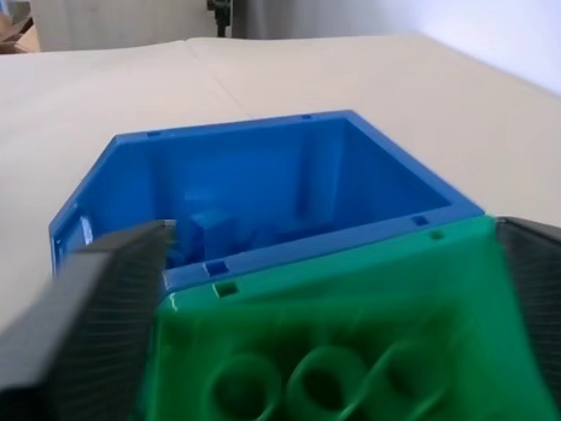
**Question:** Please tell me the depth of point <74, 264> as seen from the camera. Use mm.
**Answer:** 73 mm

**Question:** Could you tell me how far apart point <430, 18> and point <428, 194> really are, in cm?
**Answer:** 64.6 cm

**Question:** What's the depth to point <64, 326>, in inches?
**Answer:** 2.4 in

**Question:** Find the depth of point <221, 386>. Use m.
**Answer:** 0.161 m

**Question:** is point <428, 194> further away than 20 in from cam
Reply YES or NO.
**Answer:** NO

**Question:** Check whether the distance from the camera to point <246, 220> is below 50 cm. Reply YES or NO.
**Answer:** YES

